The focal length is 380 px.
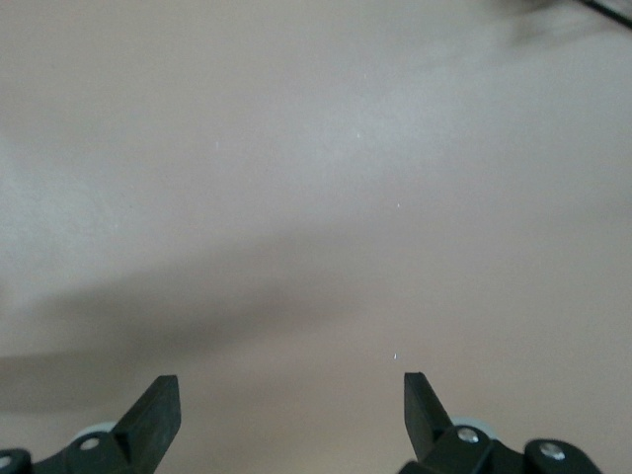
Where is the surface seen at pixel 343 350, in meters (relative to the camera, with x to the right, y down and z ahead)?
(0.037, 0.168, 0.574)

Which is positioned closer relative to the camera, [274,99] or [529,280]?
[274,99]

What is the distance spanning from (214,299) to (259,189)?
176mm

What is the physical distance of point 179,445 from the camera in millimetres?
599

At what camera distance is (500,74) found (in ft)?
1.676

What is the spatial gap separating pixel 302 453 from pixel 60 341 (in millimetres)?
411

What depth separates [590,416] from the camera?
0.587 metres

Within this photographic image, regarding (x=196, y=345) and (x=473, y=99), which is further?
(x=196, y=345)

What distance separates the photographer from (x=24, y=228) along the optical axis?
21.58 inches

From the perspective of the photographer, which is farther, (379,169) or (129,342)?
(129,342)

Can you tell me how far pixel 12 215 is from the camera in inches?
21.46

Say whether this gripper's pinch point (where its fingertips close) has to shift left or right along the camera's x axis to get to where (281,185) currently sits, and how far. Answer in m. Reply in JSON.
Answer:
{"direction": "left", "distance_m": 0.040}

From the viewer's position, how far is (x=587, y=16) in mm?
498

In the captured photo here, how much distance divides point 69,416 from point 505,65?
826 mm

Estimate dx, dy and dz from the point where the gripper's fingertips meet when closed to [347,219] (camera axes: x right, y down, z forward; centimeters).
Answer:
(5.1, -8.6, 38.0)

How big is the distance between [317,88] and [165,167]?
0.238m

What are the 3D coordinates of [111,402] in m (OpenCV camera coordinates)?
(-0.323, 0.255, 0.590)

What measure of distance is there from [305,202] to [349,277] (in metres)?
0.125

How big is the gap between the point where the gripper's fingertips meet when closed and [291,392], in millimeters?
458

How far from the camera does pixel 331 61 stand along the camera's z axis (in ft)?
1.674

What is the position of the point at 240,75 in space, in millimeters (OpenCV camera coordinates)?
(-105, -220, 514)

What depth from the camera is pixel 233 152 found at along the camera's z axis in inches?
20.87

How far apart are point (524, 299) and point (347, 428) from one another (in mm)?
333

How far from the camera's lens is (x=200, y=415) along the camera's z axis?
1.943ft

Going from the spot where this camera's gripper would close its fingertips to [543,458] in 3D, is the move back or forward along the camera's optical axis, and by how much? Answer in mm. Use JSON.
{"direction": "back", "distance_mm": 72}
